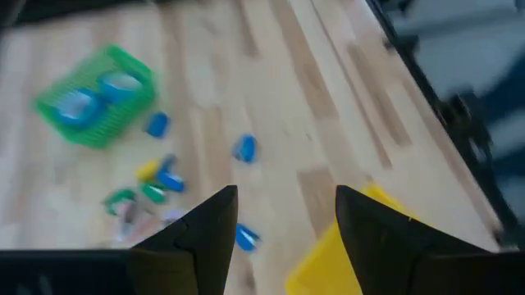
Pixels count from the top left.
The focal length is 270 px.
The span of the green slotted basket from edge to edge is 15.1 cm.
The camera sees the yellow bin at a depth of 30.8 cm.
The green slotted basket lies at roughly 43.7 cm from the camera.
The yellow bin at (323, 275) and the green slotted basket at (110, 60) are 45.7 cm apart.
